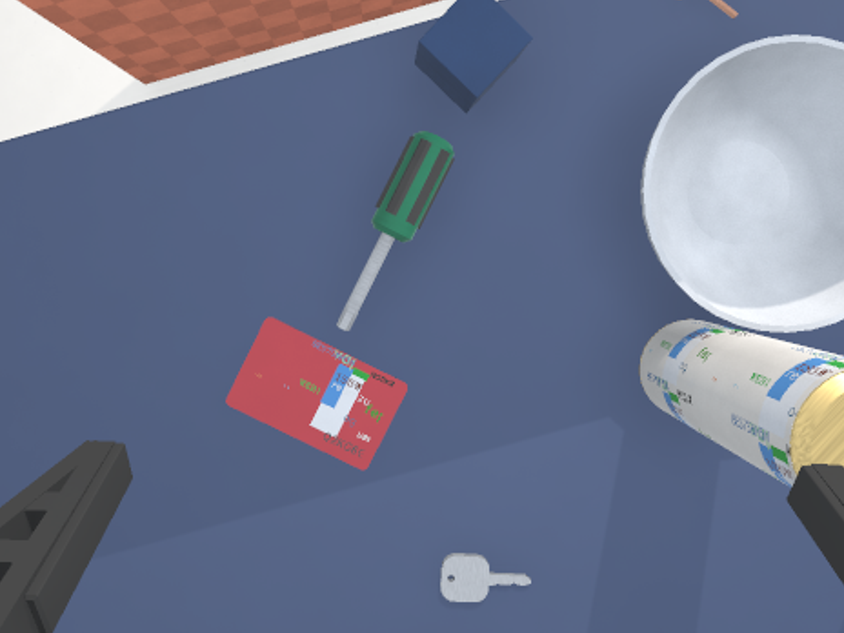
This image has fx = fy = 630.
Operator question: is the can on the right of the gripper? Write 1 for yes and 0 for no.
1
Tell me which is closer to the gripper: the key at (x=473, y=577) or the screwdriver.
The screwdriver
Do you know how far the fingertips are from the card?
9.7 inches
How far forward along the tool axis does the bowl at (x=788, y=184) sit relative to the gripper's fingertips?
9.8 inches
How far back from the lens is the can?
8.5 inches
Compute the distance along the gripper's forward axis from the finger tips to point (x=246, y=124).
10.0 inches
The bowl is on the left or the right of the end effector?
Right
